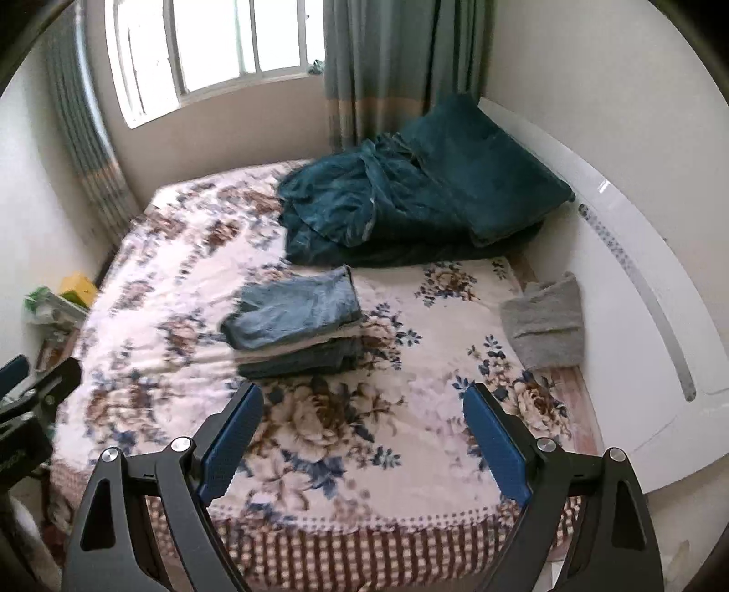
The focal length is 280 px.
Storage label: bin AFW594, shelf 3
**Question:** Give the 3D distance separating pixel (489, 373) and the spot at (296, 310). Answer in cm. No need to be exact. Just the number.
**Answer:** 57

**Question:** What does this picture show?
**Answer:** A gripper is held over a bed in a bedroom, with folded clothes, a bundle of dark teal bedding and a grey cloth on it, and a curtained window behind.

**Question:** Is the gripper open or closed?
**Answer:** It is open.

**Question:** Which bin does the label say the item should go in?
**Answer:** AFW594

